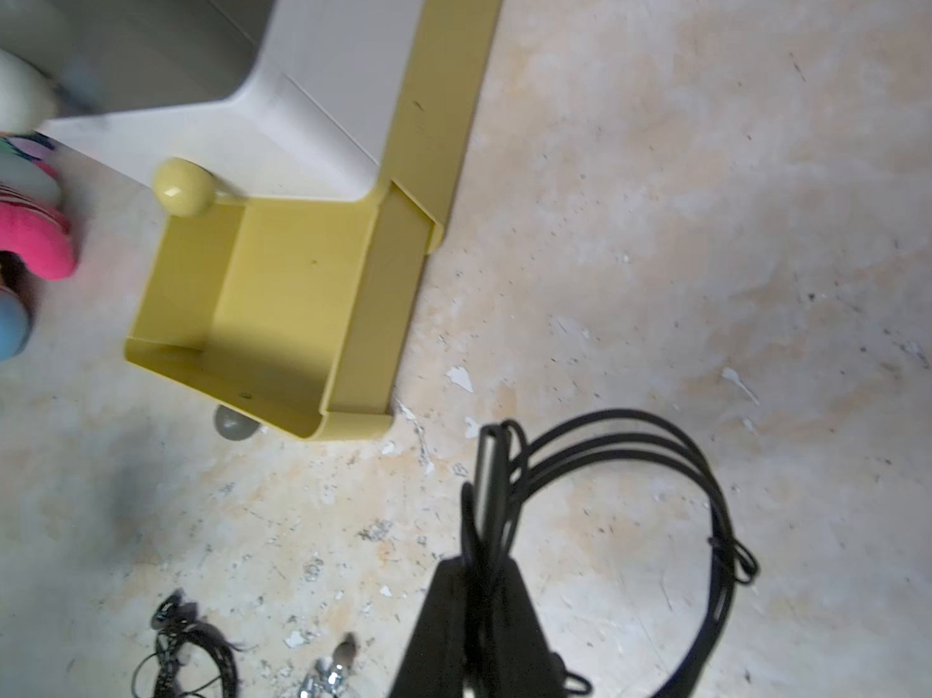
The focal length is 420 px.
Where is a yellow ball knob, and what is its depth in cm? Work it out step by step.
Location: (182, 185)
Edge pixels: (171, 214), (195, 164)
Size in the image = √((195 - 171)² + (214 - 164)²) = 55 px
Real size ≈ 2.8 cm
Depth = focal length · real size / size in the image = 420 · 2.8 / 55 = 21.4 cm
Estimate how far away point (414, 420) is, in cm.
26.3
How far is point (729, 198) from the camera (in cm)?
21.4
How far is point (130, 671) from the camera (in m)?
0.32
